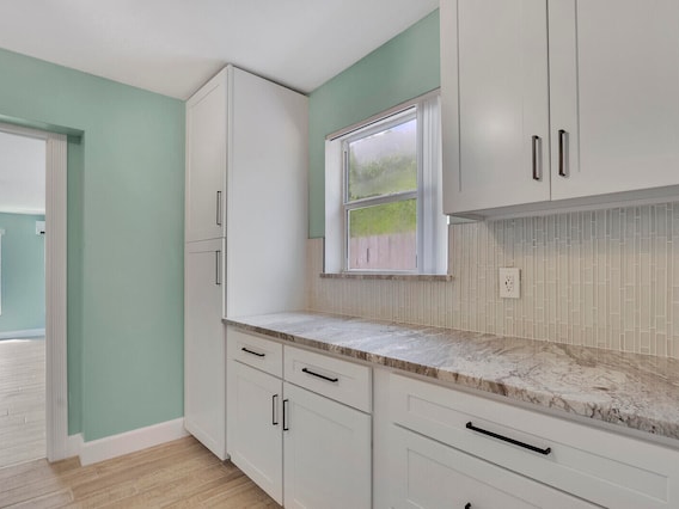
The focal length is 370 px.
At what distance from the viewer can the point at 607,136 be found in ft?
3.50

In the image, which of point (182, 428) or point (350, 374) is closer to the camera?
point (350, 374)

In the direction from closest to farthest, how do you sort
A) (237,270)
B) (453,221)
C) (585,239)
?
(585,239), (453,221), (237,270)

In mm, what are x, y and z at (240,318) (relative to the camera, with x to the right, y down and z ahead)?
(-582, 376, 2153)

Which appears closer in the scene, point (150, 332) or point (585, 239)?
point (585, 239)

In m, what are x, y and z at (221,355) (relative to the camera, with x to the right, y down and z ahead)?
(-0.70, 0.60, 2.18)

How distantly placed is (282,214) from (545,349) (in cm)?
167

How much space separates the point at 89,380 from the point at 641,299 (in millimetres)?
2803

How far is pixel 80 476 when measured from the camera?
2.09 meters

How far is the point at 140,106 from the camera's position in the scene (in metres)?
2.46

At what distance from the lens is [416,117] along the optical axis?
6.65 ft

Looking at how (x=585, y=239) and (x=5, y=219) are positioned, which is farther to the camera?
(x=5, y=219)

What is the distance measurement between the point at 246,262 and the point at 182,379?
1.07 metres

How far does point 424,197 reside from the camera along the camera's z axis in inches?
78.8

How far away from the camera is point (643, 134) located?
1.01 m

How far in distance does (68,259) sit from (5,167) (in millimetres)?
2648

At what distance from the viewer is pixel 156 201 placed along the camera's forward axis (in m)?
2.52

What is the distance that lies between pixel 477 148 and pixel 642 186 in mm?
486

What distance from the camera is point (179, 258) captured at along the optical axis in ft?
8.55

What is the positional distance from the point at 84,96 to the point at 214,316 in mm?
1601

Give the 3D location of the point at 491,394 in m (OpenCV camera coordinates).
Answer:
(0.40, 0.37, 1.00)

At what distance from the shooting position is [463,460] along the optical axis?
105 centimetres

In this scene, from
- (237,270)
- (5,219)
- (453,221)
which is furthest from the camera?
(5,219)
